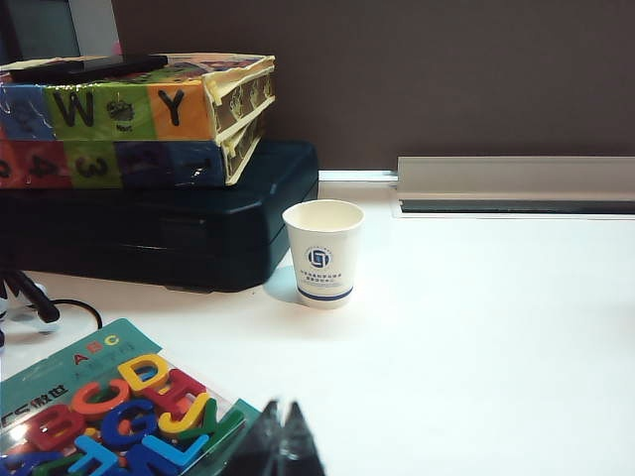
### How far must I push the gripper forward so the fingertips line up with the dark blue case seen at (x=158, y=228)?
0.316 m forward.

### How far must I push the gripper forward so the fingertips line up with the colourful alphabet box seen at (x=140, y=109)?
0.351 m forward.

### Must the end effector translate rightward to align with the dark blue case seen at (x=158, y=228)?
Nope

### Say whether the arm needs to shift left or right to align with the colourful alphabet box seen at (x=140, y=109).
left

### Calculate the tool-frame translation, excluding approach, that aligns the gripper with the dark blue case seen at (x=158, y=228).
0.154 m left / 0.121 m down.

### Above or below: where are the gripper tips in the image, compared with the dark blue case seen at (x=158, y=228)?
Below.

